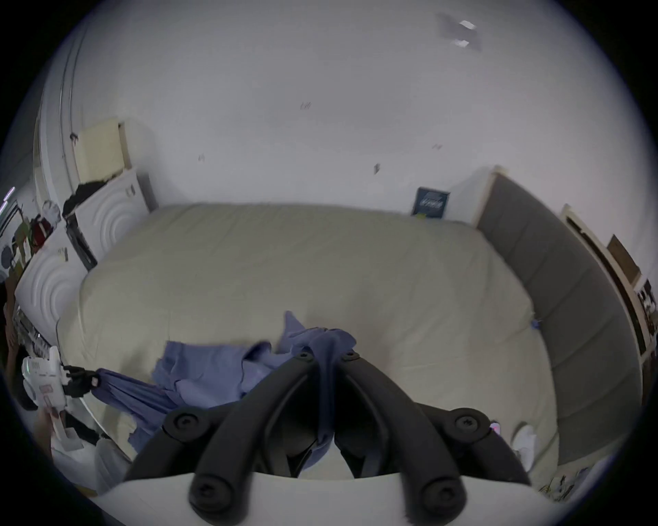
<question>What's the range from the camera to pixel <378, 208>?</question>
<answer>approximately 0.968 m</answer>
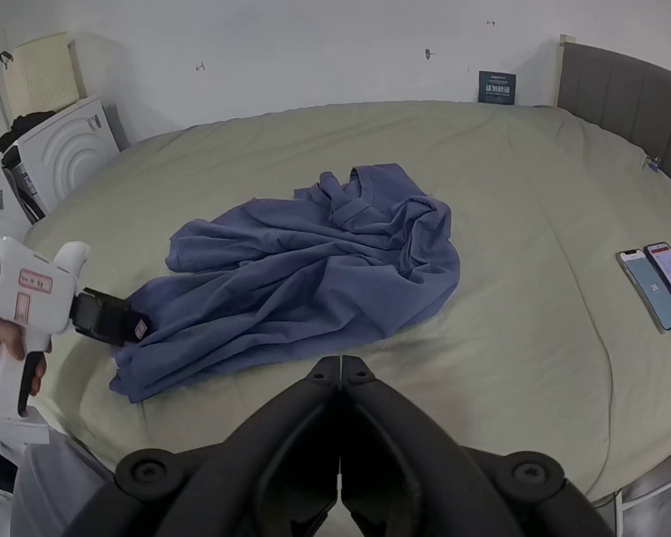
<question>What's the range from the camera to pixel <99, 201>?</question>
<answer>approximately 0.609 m</answer>
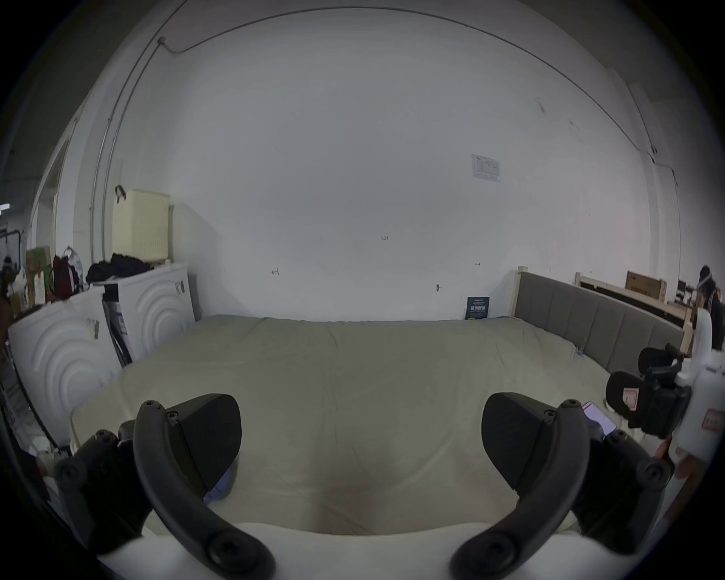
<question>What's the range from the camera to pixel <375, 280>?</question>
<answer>approximately 1.253 m</answer>
